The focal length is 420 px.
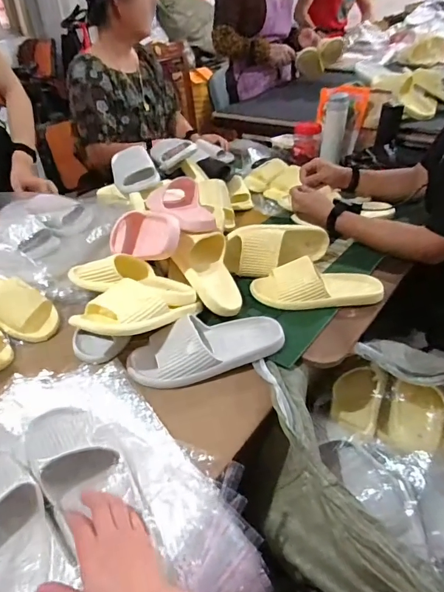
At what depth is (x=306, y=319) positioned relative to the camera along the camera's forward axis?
2.681 feet

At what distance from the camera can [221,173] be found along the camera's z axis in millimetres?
1294

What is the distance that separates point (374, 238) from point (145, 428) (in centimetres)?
75.1

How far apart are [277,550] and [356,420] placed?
0.991 ft

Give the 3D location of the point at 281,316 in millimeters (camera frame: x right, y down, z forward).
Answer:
(116, 42, 819)

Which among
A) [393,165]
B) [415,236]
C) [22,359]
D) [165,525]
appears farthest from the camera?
[393,165]

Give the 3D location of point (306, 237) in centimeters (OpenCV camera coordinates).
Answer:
(19.6, -13.5, 99.5)

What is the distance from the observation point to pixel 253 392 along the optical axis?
671 millimetres

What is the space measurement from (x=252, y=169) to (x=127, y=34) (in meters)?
0.704

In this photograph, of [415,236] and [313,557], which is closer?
[313,557]

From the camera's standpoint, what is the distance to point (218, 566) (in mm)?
463

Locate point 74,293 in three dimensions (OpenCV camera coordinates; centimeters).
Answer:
(-31.8, -0.4, 88.5)

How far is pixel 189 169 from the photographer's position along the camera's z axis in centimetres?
120.7

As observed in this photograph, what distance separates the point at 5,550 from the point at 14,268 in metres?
0.581

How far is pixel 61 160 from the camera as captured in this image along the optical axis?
74.11 inches

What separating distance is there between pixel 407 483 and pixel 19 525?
0.557 m

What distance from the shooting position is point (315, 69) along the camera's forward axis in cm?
242.4

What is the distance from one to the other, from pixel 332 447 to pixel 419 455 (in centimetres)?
13.5

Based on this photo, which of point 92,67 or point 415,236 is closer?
point 415,236

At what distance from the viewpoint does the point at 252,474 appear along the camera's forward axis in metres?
0.693

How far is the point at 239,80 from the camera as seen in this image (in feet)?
7.365

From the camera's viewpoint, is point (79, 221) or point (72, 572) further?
point (79, 221)

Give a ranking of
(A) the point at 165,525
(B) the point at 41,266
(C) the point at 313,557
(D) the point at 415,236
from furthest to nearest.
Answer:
(D) the point at 415,236 → (B) the point at 41,266 → (C) the point at 313,557 → (A) the point at 165,525
